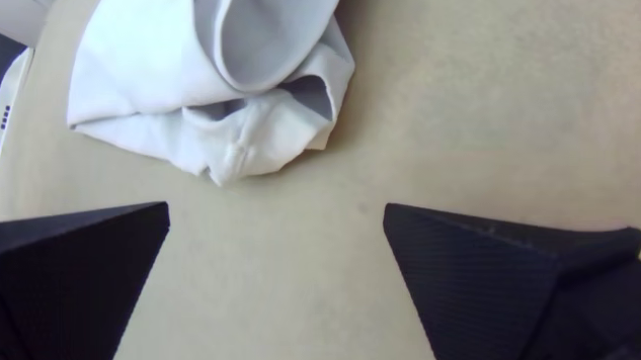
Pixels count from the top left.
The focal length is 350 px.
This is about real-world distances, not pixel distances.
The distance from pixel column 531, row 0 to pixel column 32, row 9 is 138 centimetres.
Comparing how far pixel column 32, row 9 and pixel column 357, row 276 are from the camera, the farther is pixel column 32, row 9.
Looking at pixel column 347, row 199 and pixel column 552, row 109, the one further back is pixel column 347, row 199.
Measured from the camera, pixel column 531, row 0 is 13 centimetres away.
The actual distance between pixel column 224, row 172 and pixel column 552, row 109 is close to 15 centimetres.
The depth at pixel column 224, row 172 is 16 centimetres.
